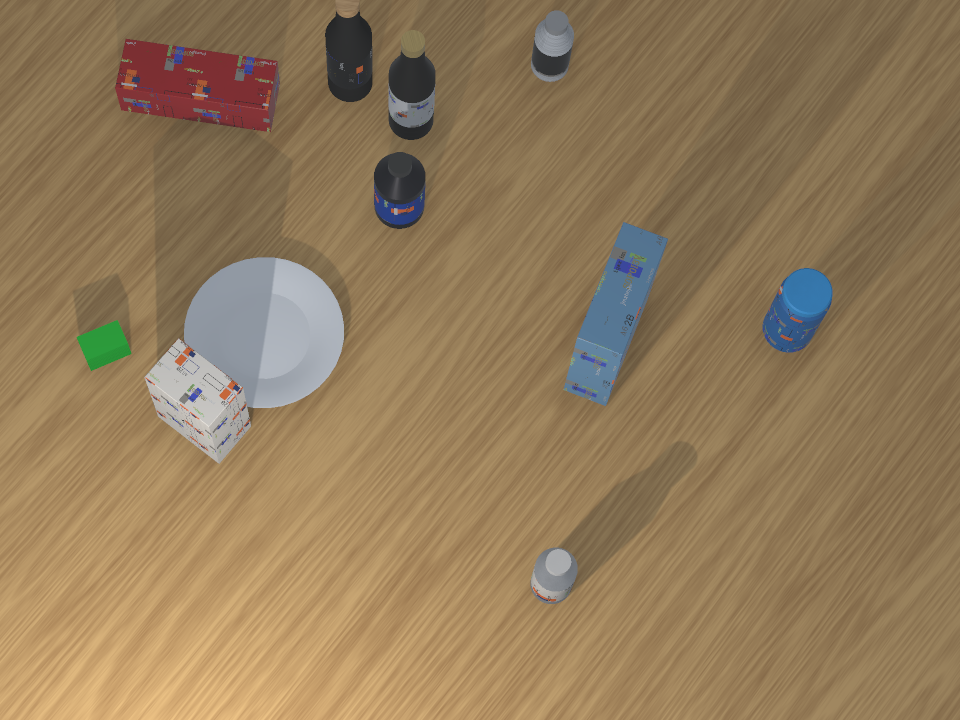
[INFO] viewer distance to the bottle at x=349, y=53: 2.74 metres.
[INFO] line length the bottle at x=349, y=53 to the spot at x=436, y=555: 0.65 metres.
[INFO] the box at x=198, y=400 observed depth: 2.56 metres.
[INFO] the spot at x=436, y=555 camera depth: 2.68 metres.
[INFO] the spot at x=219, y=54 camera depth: 2.81 metres.
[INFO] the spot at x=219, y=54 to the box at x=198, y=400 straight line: 0.51 metres.
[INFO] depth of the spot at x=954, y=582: 2.70 metres.
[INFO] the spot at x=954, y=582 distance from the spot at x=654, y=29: 0.84 metres.
